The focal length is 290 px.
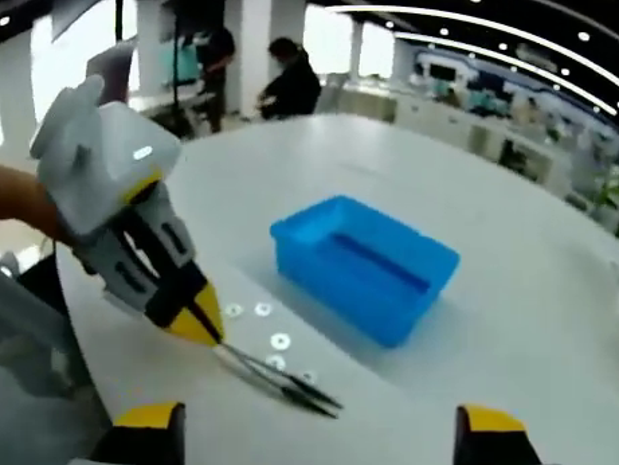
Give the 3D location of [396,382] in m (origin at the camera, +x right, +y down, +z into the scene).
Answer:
(0.073, 0.123, 0.204)

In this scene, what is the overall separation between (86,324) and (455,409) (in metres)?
0.370

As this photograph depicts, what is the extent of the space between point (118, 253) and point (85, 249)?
0.93 inches

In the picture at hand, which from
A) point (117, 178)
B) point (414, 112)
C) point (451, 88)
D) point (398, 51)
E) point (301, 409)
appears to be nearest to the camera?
point (117, 178)

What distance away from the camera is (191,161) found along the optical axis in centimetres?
60.8

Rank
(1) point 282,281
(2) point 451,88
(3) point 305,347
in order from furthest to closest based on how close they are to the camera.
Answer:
(2) point 451,88 > (1) point 282,281 > (3) point 305,347

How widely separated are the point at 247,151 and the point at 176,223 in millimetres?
516

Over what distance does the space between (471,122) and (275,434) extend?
2766 millimetres

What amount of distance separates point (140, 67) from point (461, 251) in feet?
14.243

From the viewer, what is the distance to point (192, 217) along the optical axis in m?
0.403

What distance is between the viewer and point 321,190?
1.626 feet

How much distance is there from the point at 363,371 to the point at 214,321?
12.9cm

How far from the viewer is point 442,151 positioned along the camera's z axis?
2.785ft

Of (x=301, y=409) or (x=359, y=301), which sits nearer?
(x=301, y=409)

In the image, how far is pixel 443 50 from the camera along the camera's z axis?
4.320m

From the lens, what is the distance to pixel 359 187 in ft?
1.699

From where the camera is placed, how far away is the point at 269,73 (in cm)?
338.9

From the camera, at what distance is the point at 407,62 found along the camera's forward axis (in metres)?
5.025

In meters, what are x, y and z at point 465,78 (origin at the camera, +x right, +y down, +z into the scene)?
(2.868, -3.029, 4.228)

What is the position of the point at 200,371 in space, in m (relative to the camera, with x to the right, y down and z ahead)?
(-0.092, 0.112, 0.202)

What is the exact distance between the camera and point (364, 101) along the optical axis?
3.519 metres

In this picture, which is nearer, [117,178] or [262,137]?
[117,178]
